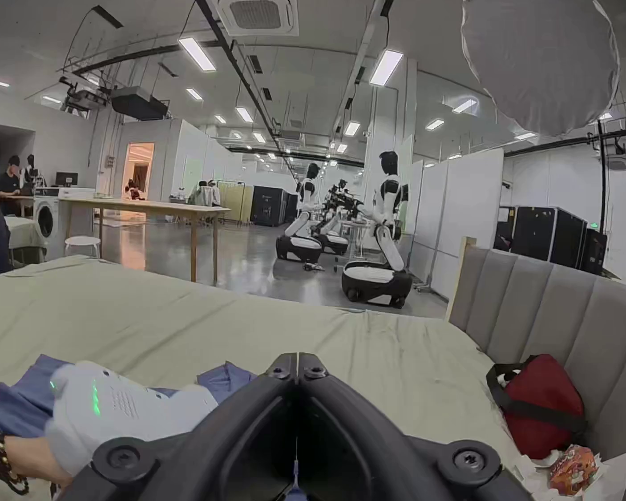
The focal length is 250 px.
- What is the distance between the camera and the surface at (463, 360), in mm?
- Approx. 652 millimeters.
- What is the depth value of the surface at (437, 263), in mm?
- Approx. 3053 millimeters.
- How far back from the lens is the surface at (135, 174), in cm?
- Approx. 630 centimeters.
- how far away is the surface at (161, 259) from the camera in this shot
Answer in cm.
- Approx. 320 centimeters.
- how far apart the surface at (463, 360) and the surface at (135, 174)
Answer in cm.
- Approx. 861 centimeters.
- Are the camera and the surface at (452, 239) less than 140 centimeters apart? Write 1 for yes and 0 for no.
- 0
